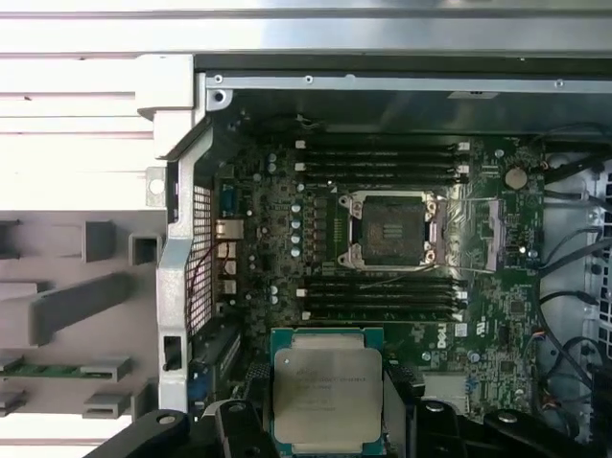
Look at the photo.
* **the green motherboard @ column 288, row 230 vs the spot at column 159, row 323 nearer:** The spot at column 159, row 323
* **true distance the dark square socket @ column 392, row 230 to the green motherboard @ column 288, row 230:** 10.0 cm
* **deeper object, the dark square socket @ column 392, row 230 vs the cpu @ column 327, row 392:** The dark square socket
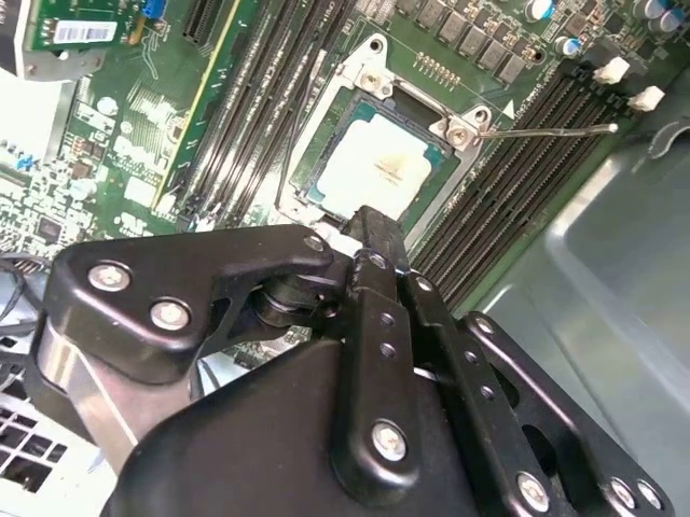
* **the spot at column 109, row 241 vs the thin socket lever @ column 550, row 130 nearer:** The spot at column 109, row 241
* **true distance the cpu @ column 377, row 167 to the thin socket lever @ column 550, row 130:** 8.0 cm
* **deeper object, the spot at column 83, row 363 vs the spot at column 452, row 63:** The spot at column 452, row 63
